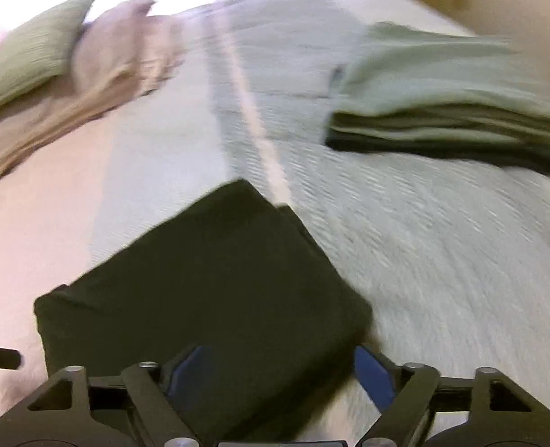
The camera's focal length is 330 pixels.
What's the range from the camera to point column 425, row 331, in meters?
0.247 m

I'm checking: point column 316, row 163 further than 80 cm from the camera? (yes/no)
no

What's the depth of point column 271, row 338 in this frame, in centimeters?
25.6 cm

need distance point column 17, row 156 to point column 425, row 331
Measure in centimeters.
95.7 cm

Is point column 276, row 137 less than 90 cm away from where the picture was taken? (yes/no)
yes

